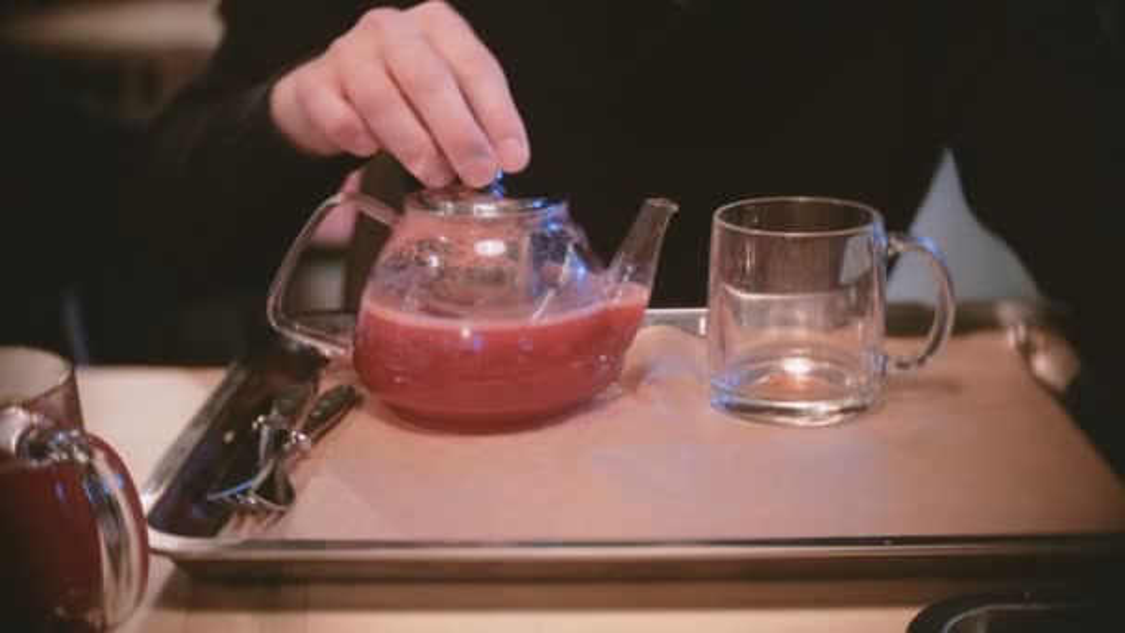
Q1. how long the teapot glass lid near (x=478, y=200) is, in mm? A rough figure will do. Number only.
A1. 61

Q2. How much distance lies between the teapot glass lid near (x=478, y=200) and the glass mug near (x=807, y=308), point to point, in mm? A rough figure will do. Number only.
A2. 172

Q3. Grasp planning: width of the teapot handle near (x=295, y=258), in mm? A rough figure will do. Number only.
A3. 51

